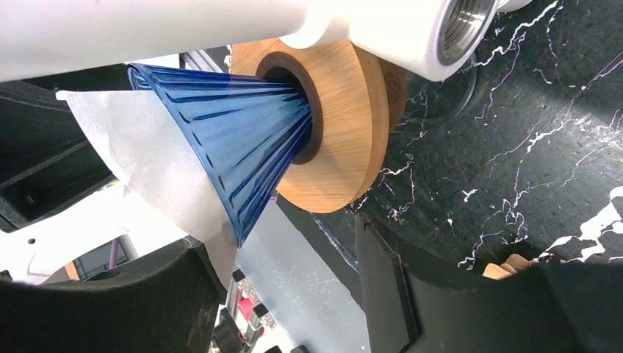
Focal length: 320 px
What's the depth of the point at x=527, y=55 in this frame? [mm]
about 199 mm
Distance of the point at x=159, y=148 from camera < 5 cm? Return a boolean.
false
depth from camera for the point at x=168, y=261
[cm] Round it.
about 9 cm
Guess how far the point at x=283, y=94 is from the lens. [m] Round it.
about 0.15 m
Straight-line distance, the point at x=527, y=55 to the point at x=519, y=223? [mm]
about 120 mm
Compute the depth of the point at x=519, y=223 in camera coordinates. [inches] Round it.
about 9 in
